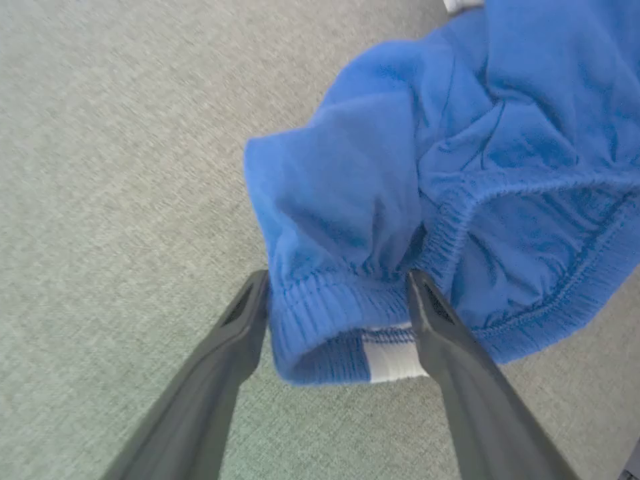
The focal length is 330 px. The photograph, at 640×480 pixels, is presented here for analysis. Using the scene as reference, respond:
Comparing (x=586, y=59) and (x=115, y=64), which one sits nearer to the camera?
(x=586, y=59)

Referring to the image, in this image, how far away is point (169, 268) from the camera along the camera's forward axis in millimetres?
131

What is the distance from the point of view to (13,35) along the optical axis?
0.591 ft

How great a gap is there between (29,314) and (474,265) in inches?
6.44

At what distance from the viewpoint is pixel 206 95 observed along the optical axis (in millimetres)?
158

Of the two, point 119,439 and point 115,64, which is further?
point 115,64

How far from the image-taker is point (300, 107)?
154 millimetres

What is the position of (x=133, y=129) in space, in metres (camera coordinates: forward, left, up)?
(0.153, 0.083, 0.049)

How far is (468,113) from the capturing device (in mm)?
114

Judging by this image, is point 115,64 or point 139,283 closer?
point 139,283

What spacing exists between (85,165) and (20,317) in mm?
64

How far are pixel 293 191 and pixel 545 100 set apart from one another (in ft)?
0.324

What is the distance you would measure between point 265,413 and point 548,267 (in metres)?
0.117

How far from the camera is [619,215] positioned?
0.112 m

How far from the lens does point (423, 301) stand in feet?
0.277

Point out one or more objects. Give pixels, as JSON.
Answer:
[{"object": "waistband", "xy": [327, 313]}]

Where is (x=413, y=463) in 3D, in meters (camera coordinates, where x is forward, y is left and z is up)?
(0.117, -0.034, -0.081)

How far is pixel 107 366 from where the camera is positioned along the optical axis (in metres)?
0.121
